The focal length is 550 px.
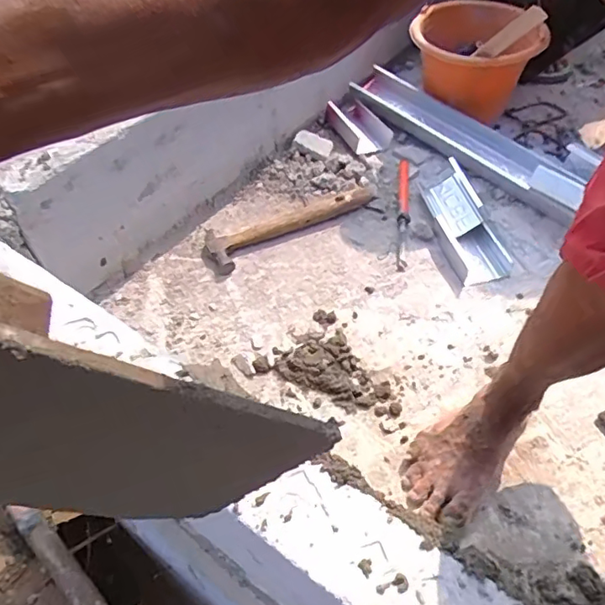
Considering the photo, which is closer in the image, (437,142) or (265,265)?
(265,265)

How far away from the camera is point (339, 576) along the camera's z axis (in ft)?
1.214

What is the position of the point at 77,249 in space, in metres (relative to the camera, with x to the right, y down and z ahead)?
(-0.312, -0.074, 0.757)

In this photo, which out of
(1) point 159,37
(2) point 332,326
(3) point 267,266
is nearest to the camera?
(1) point 159,37

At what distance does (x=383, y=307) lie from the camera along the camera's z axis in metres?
0.813

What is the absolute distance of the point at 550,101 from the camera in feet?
3.903

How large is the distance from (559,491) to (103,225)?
0.676m

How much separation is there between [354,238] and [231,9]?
0.694 metres

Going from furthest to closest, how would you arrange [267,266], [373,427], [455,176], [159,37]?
1. [455,176]
2. [267,266]
3. [373,427]
4. [159,37]

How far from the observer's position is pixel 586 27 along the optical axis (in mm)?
1045

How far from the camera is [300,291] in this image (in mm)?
831

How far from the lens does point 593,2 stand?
0.999 metres

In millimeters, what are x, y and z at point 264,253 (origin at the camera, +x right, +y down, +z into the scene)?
(-62, -80, 885)

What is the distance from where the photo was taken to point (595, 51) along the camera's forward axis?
128.9 centimetres

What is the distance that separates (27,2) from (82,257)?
2.039 ft

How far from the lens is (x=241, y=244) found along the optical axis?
879 millimetres

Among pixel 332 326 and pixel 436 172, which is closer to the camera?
pixel 332 326

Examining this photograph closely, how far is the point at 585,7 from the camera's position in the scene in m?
1.015

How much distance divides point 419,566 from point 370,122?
0.837 meters

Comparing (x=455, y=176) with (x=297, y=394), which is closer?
(x=297, y=394)

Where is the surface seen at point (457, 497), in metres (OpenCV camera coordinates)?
(0.171, 0.214, 0.600)

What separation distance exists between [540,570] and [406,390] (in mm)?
248

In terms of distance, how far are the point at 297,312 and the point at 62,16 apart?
0.625 meters
